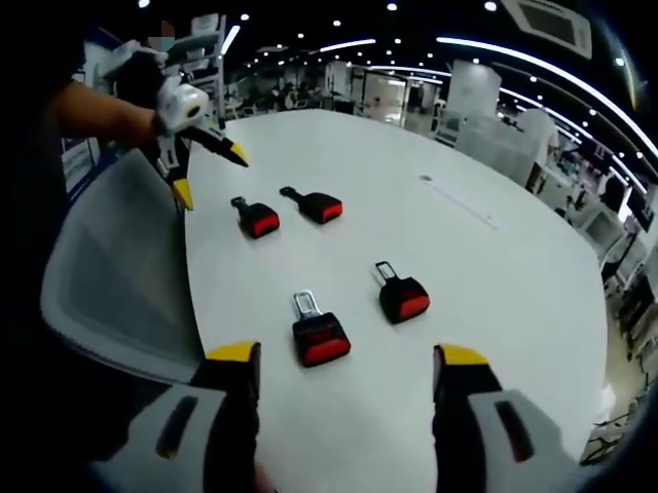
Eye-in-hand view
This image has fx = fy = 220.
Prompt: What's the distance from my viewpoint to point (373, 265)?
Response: 11.9 inches

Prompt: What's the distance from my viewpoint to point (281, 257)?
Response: 12.1 inches

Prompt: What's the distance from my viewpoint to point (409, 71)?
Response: 135.8 inches

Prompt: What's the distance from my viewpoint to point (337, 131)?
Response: 35.9 inches

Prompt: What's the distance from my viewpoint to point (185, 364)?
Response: 6.8 inches

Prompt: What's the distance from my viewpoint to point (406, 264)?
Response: 12.1 inches

